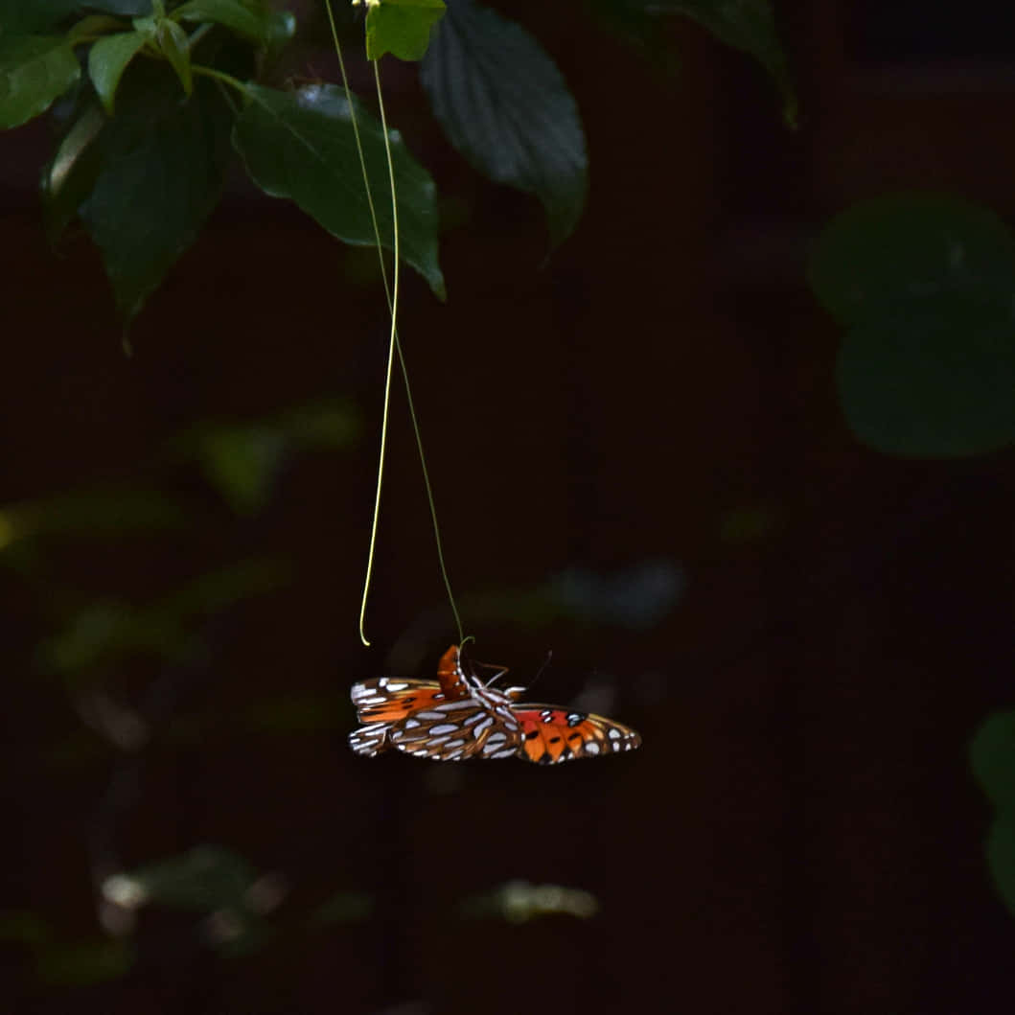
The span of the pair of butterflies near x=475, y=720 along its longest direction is 7.1 centimetres.
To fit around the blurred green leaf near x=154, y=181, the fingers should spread 3.2 centimetres.
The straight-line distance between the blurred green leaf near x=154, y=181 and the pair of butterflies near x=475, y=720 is 16.7 centimetres.
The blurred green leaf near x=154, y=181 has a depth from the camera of 50.4 centimetres.
